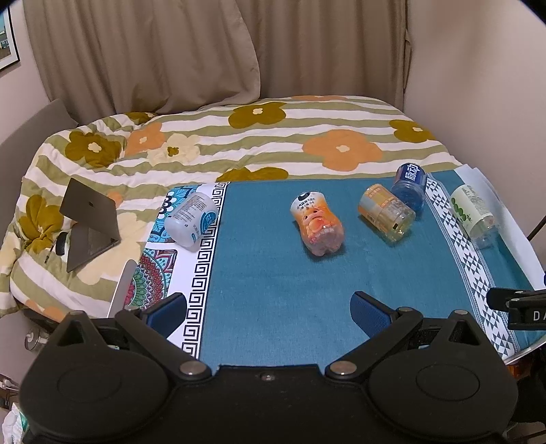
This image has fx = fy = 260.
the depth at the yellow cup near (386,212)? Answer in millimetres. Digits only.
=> 368
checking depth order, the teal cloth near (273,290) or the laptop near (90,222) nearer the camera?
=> teal cloth
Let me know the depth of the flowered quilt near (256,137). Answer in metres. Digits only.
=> 0.991
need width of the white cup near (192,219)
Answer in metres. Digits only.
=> 0.060
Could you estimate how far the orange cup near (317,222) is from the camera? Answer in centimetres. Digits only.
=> 35.7
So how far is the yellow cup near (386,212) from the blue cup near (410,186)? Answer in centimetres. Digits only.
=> 7.7
